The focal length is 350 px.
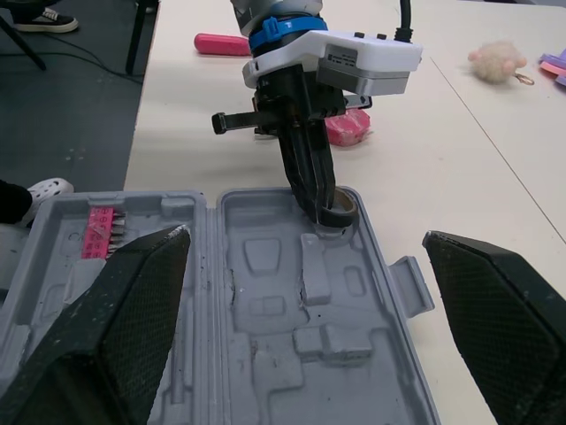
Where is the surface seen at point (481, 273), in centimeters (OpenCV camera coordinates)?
(4.3, 1.2, 7.4)

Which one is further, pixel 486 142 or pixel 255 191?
pixel 486 142

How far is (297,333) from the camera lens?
0.738 ft

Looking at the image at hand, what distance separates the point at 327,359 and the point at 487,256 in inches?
6.60

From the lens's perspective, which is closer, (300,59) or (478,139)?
(300,59)

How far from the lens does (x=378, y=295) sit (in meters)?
0.247

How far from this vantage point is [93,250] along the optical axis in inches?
9.54

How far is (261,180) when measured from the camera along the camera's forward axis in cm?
31.8

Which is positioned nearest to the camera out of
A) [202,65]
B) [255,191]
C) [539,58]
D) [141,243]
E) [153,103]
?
[141,243]

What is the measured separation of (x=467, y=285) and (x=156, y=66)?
1.426ft

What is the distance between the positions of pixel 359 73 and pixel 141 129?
245 millimetres

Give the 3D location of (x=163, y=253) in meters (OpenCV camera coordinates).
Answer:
(-0.027, 0.009, 0.079)

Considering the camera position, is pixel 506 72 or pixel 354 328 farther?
pixel 506 72

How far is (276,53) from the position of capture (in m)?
0.217

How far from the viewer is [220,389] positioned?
19.5 centimetres

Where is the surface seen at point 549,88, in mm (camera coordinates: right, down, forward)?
(391, -185, 498)

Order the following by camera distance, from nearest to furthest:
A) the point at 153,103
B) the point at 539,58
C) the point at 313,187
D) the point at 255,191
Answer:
the point at 313,187 → the point at 255,191 → the point at 153,103 → the point at 539,58

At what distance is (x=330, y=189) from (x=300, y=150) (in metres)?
0.037

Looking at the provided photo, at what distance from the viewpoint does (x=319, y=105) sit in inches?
8.80

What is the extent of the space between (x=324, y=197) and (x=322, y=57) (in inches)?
3.76

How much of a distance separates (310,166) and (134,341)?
19.4cm

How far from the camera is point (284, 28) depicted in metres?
0.220

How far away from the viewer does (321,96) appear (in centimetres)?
22.4
